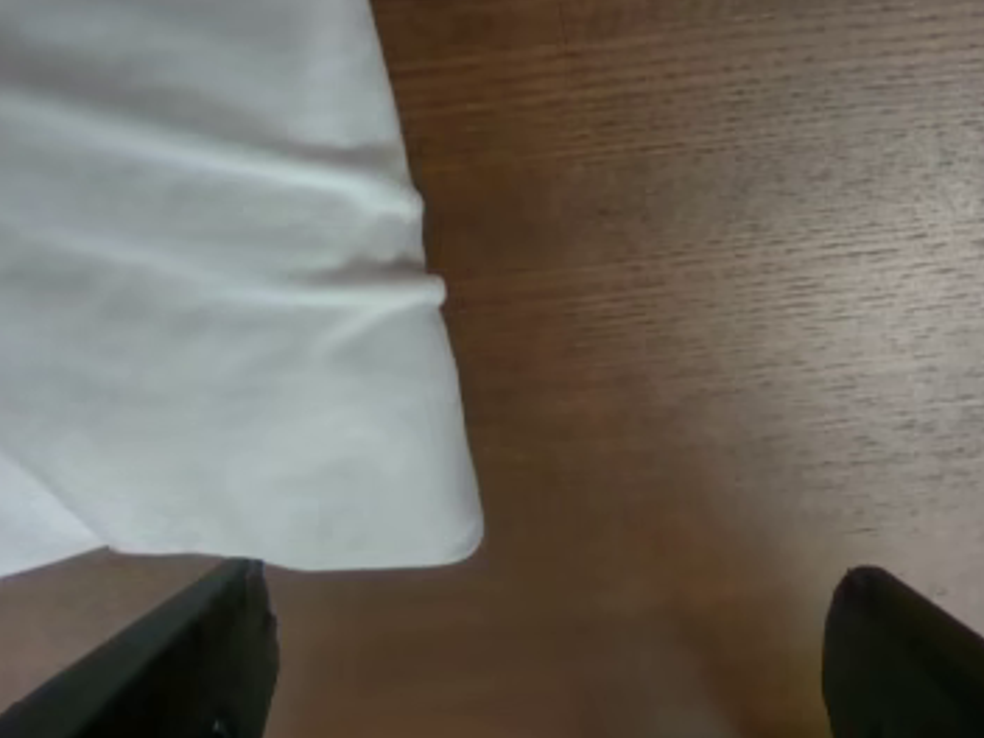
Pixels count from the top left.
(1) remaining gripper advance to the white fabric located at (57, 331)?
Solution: 9.8 centimetres
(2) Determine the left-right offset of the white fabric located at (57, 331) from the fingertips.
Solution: left: 10.5 centimetres
